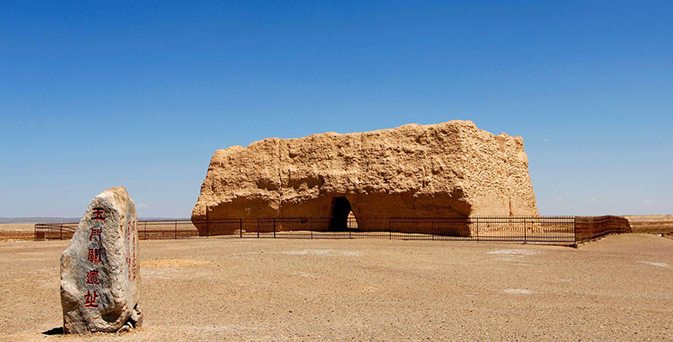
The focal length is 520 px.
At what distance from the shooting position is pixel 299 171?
95.6 ft

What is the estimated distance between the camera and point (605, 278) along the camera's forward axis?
11.8 meters

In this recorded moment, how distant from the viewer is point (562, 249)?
18.1 metres

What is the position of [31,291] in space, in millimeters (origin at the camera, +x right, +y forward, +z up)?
(-5863, 9891, -2304)

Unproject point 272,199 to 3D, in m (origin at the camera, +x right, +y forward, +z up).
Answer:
(-3.67, 29.28, -1.63)

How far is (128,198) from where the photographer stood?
6.73 m

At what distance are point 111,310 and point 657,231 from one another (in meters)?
41.8

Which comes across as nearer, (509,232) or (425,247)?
(425,247)

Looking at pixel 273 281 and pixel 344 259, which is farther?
pixel 344 259

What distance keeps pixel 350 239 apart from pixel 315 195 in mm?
6217

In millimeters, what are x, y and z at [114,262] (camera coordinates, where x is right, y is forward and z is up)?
(-2727, 6312, -1125)

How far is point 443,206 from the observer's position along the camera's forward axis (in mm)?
24844

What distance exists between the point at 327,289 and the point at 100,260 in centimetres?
483

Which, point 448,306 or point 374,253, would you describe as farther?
point 374,253

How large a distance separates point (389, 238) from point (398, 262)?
30.6ft

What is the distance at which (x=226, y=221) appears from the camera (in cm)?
3020

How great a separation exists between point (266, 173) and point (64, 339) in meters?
23.6

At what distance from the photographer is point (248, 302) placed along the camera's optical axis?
8969 mm

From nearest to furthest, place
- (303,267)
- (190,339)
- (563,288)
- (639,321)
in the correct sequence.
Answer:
(190,339) < (639,321) < (563,288) < (303,267)

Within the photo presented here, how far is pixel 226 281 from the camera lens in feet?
34.8

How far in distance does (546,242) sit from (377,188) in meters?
9.01

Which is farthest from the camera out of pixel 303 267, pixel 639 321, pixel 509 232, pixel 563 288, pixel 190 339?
pixel 509 232

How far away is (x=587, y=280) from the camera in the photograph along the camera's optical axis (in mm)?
11539
